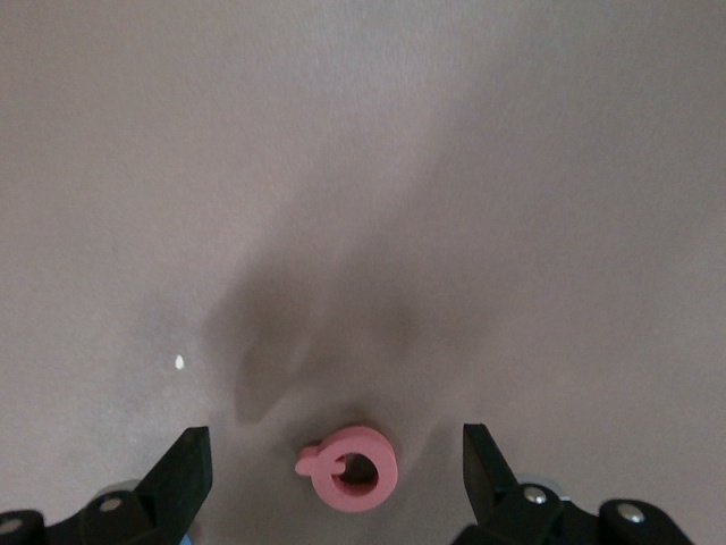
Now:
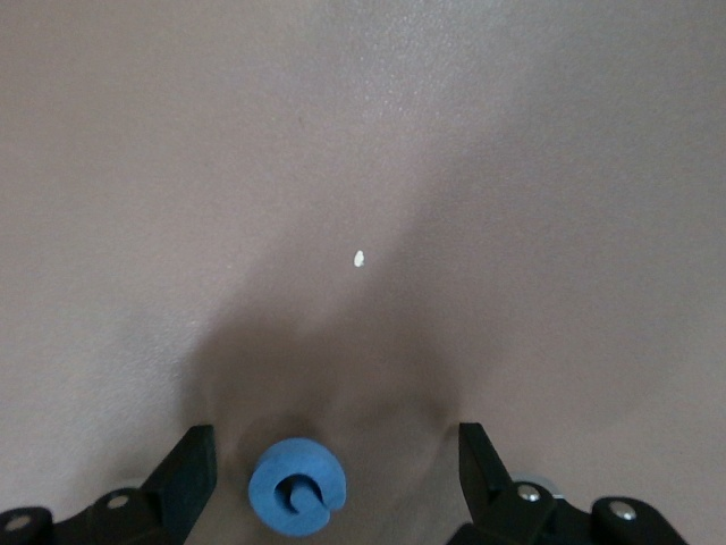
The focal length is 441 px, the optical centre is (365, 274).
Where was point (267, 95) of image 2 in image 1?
[83, 228]
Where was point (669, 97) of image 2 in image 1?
[440, 213]
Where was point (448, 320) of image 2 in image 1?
[265, 409]
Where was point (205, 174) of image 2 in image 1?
[37, 296]
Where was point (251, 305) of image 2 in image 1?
[91, 405]
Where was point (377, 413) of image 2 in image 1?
[213, 488]
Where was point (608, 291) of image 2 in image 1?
[403, 378]
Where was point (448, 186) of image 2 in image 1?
[252, 298]
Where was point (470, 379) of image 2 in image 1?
[290, 457]
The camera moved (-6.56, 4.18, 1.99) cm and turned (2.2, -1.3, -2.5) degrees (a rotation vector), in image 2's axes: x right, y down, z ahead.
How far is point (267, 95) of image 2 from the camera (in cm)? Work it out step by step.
Match in image 1: (83, 228)
Lens distortion: small
With the camera's turn undone = (83, 228) rotated by (-2.2, 1.3, 2.5) degrees = (100, 234)
Disparity in x = 100 - 267 = -167 px
Pixels from centre = 100 - 365 = -265 px
Depth = (focal length * move right - pixels from centre * move ahead) / disparity = (441 * (-6.56) - (-265) * 1.99) / (-167) = (-2892.96 - (-527.35)) / (-167) = -2365.61 / (-167) = 14.2 cm
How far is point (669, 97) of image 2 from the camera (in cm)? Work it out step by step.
Match in image 1: (440, 213)
Lens distortion: small
With the camera's turn undone = (440, 213) rotated by (-2.2, 1.3, 2.5) degrees = (452, 233)
Disparity in x = 452 - 669 = -217 px
Pixels from centre = 452 - 365 = 87 px
Depth = (focal length * move right - pixels from centre * move ahead) / disparity = (441 * (-6.56) - 87 * 1.99) / (-217) = (-2892.96 - 173.13) / (-217) = -3066.09 / (-217) = 14.1 cm
